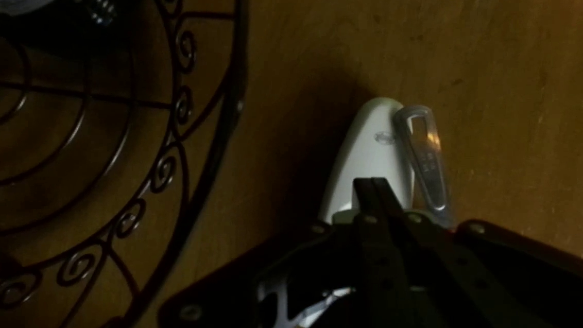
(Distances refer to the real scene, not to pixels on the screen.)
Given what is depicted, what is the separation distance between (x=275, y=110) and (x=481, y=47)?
128mm

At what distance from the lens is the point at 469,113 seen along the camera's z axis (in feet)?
0.728

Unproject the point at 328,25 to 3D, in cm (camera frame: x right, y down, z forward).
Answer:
(2.2, -8.1, 21.9)

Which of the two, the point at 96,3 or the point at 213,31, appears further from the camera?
the point at 213,31

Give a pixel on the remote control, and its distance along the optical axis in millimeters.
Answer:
(371, 155), 201 millimeters

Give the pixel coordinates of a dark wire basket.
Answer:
[232, 107]

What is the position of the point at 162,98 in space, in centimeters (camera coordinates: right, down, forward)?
(-7.2, -3.7, 21.3)

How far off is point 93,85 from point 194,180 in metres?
0.075

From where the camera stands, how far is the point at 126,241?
21.7 centimetres

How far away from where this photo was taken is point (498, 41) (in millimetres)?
222

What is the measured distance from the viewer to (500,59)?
222mm

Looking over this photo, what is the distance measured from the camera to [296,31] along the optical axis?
8.62 inches

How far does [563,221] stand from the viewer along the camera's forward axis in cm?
22.3

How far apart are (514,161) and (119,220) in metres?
0.230

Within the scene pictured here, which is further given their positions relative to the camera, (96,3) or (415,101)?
(415,101)

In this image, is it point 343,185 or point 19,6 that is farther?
point 343,185

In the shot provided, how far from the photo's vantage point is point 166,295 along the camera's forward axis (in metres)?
0.219

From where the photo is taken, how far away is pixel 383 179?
0.163 meters

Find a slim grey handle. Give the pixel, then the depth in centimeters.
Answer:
(430, 169), 19.2 centimeters

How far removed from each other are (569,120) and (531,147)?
28 millimetres
